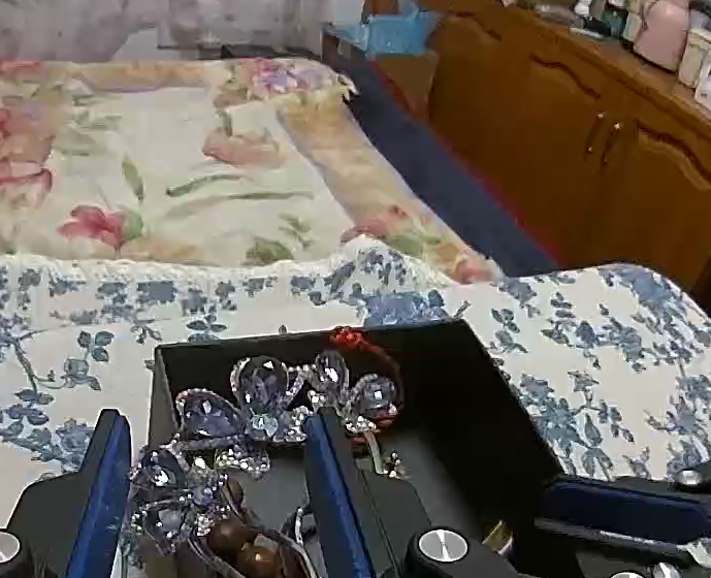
How far is the point at (639, 567) away from the point at (74, 541)?
[A] 3 in [B] 6 in [C] 1 in
Answer:
[B]
What's the camera depth reading for the point at (391, 161)?
[A] 31 in [B] 46 in
Answer:
[B]
Depth comparison between the point at (356, 288) and the point at (208, 36): which is farther?
[A] the point at (356, 288) [B] the point at (208, 36)
Answer:
[B]
